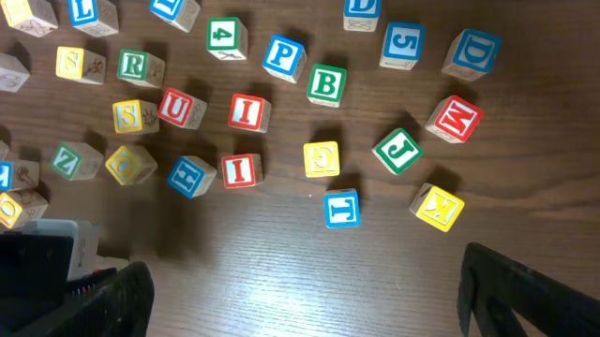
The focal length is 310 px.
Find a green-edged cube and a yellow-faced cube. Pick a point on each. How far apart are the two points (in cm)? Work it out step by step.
Green-edged cube: pixel (398, 151), depth ≈ 25.9 cm
Yellow-faced cube: pixel (322, 153), depth ≈ 26.9 cm
Offset across the image ≈ 6.5 cm
Depth offset = 26.9 − 25.9 = 1.0 cm
Total distance = √(offset across the image² + depth offset²) = √(6.5² + 1.0²) = 6.6 cm
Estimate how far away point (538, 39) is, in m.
0.27
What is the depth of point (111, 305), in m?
0.07
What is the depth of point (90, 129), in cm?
33.7
